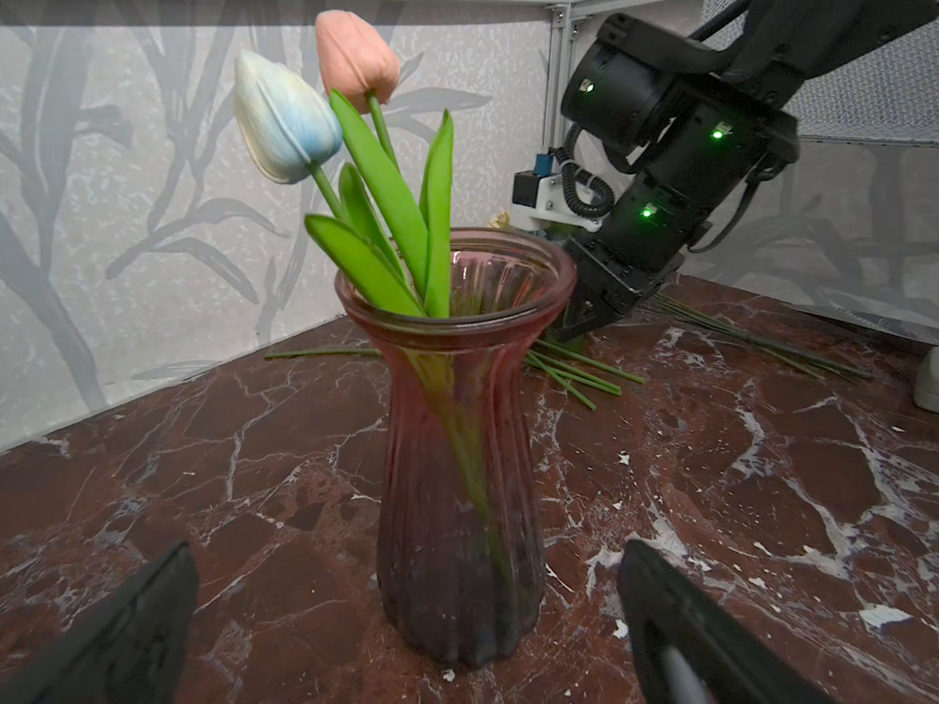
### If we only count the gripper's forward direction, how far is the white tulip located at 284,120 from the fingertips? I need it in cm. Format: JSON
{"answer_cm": 10.2}

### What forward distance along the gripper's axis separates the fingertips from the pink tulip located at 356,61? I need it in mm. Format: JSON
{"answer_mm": 142}

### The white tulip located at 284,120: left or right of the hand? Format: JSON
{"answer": "left"}

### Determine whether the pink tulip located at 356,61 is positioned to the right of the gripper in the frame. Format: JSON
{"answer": false}

